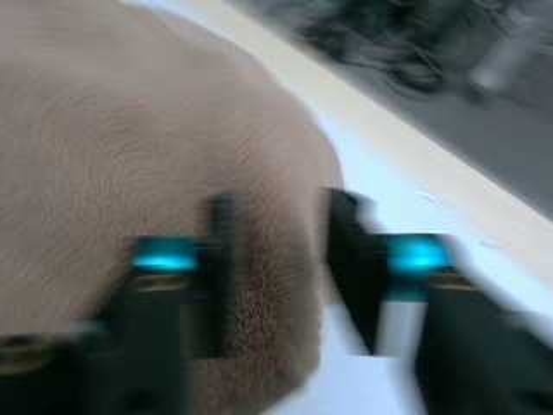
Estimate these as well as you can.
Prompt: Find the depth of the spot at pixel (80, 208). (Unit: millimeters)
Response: Approximately 127 millimeters.

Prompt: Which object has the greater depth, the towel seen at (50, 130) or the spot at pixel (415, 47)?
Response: The spot at pixel (415, 47).

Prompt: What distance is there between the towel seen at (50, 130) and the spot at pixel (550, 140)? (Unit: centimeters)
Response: Approximately 152.1 centimeters.

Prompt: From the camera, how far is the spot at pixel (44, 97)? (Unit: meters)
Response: Approximately 0.150 meters.

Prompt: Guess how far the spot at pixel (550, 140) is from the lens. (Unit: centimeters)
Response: Approximately 129.7 centimeters.

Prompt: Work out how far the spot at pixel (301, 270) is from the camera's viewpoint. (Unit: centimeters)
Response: Approximately 10.7 centimeters.

